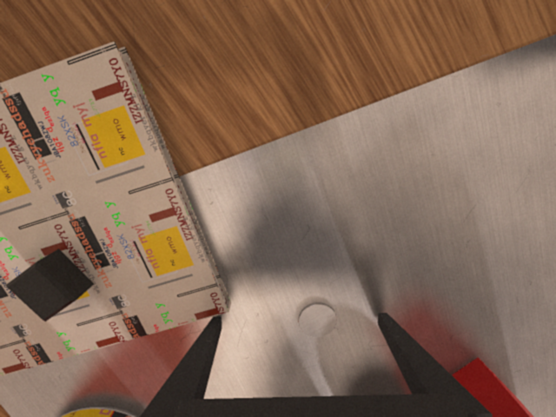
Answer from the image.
Compare the coin @ [317, 320] with the book @ [95, 212]: which one is closer to the camera?
(1) the coin
(2) the book
=> 2
am i right that the surface at [335, 362] is further from camera than the block @ [49, 285]
(1) Yes
(2) No
=> 1
Estimate the camera's range to the surface at [22, 227].
(1) 0.132m
(2) 0.301m
(3) 0.199m
=> 1
Looking at this photo, what's the depth of the surface at [157, 146]?
(1) 0.244m
(2) 0.123m
=> 2
How far back from the lens is the surface at [22, 215]?
(1) 0.261m
(2) 0.131m
=> 2
If I'm looking through this camera, how far away is the surface at [183, 207]?
(1) 0.029m
(2) 0.279m
(3) 0.130m
(4) 0.061m
=> 3
